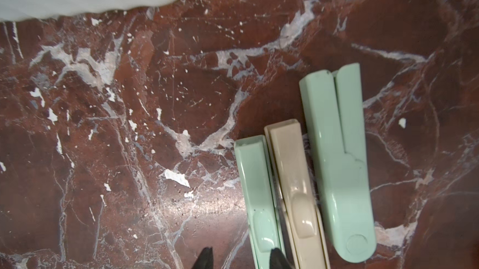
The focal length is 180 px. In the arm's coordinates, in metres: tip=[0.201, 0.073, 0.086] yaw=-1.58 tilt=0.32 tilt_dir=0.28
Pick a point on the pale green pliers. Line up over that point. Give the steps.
Pale green pliers: pixel (260, 198)
Spot straight below the gripper: (246, 210)
Error right in the image ≈ 0.010 m
Error up in the image ≈ 0.010 m
Image right, in the arm's axes = (cos(yaw), sin(yaw)) = (cos(-1.58), sin(-1.58)) = (-0.009, -1.000)
Image up, in the arm's axes = (-sin(yaw), cos(yaw)) = (1.000, -0.009)
Move = error right * image right + error up * image up = 0.010 * (-0.009, -1.000) + 0.010 * (1.000, -0.009) = (0.010, -0.010) m
Target = tip + move = (0.201, 0.073) + (0.010, -0.010) = (0.211, 0.063) m
Distance to move = sqrt(0.010^2 + (-0.010)^2) = 0.014 m
Lined up to begin with (within 0.02 m)? 0.014 < 0.02, so yes
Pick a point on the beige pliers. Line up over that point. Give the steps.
Beige pliers: pixel (298, 198)
Spot straight below the gripper: (246, 210)
Error right in the image ≈ 0.039 m
Error up in the image ≈ 0.010 m
Image right, in the arm's axes = (cos(yaw), sin(yaw)) = (cos(-1.58), sin(-1.58)) = (-0.009, -1.000)
Image up, in the arm's axes = (-sin(yaw), cos(yaw)) = (1.000, -0.009)
Move = error right * image right + error up * image up = 0.039 * (-0.009, -1.000) + 0.010 * (1.000, -0.009) = (0.010, -0.039) m
Target = tip + move = (0.201, 0.073) + (0.010, -0.039) = (0.211, 0.034) m
Distance to move = sqrt(0.010^2 + (-0.039)^2) = 0.040 m
Lined up to begin with (within 0.02 m)? 0.040 >= 0.02, so no
